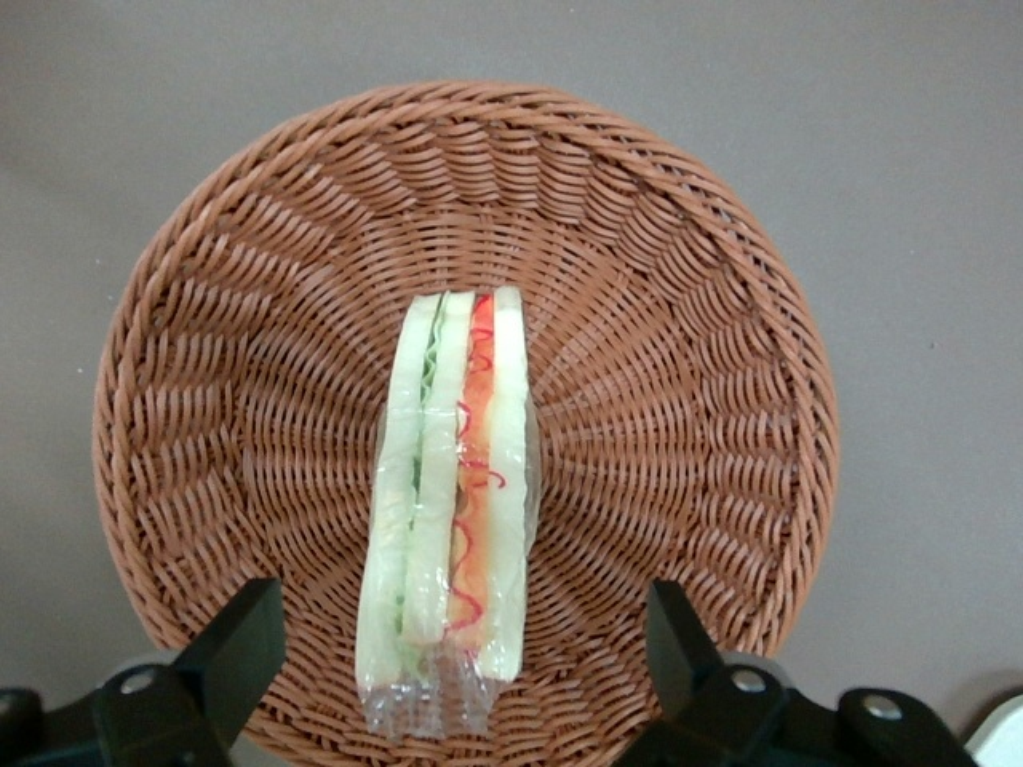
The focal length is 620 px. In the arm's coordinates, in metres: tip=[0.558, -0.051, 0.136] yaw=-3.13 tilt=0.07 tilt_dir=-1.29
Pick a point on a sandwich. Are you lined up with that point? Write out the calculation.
Sandwich: pixel (456, 480)
Where the gripper would land: (476, 556)
Error right in the picture ~ -0.007 m
Error up in the picture ~ 0.020 m
Picture right, in the arm's axes = (cos(yaw), sin(yaw)) = (cos(-3.13), sin(-3.13)) = (-1.000, -0.012)
Picture up, in the arm's axes = (-sin(yaw), cos(yaw)) = (0.012, -1.000)
Move = error right * picture right + error up * picture up = -0.007 * (-1.000, -0.012) + 0.020 * (0.012, -1.000) = (0.007, -0.020) m
Target = tip + move = (0.558, -0.051) + (0.007, -0.020) = (0.565, -0.071) m
Length of the move = sqrt(0.007**2 + (-0.020)**2) = 0.021 m
Lined up (within 0.02 m)? 0.021 >= 0.02, so no
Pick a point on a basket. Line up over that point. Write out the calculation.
Basket: pixel (688, 320)
Where the gripper would land: (476, 556)
Error right in the picture ~ 0.088 m
Error up in the picture ~ 0.072 m
Picture right, in the arm's axes = (cos(yaw), sin(yaw)) = (cos(-3.13), sin(-3.13)) = (-1.000, -0.012)
Picture up, in the arm's axes = (-sin(yaw), cos(yaw)) = (0.012, -1.000)
Move = error right * picture right + error up * picture up = 0.088 * (-1.000, -0.012) + 0.072 * (0.012, -1.000) = (-0.087, -0.073) m
Target = tip + move = (0.558, -0.051) + (-0.087, -0.073) = (0.471, -0.124) m
Length of the move = sqrt((-0.087)**2 + (-0.073)**2) = 0.114 m
Lined up to begin with (within 0.02 m)? 0.114 >= 0.02, so no
